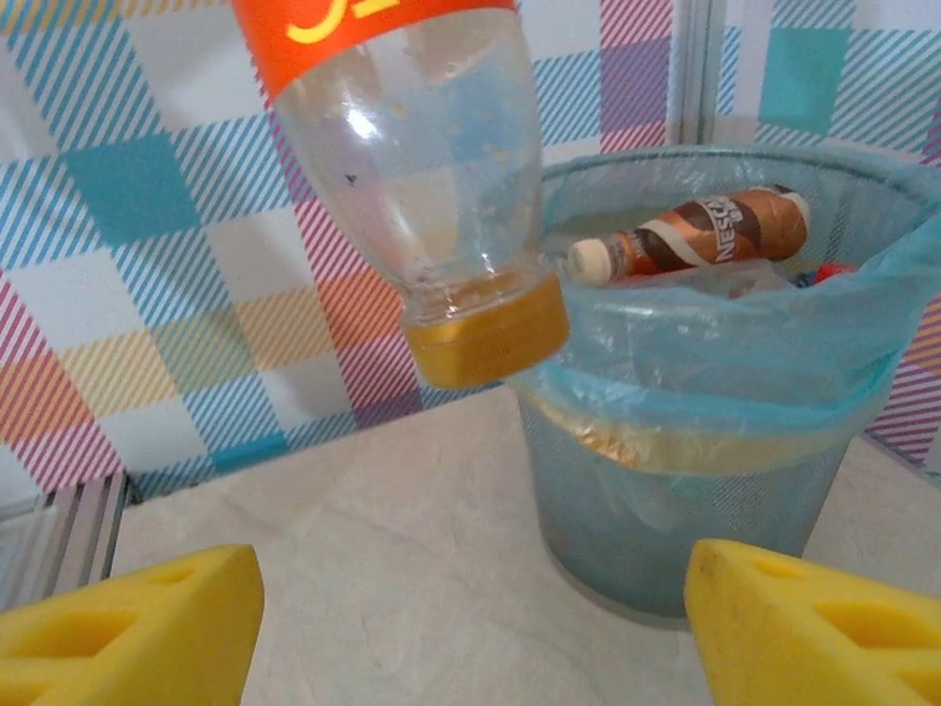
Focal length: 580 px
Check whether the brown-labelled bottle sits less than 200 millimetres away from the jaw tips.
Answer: no
